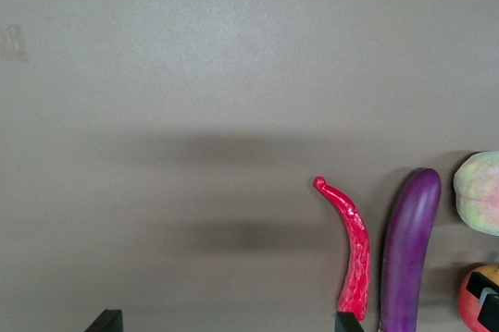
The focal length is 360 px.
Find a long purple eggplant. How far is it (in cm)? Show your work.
Pixel: (411, 223)
Opposite edges: (384, 257), (423, 264)
Size in pixels = sqrt((423 - 384)^2 + (264 - 257)^2) = 40 px
Actual size ≈ 3.7 cm
Depth = focal length * actual size / size in pixels = 360 * 3.7 / 40 = 33.3 cm
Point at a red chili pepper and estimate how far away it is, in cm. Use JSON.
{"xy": [355, 289], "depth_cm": 36.3}
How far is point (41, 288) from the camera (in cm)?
35.8
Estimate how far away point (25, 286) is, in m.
0.36
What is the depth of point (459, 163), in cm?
35.8
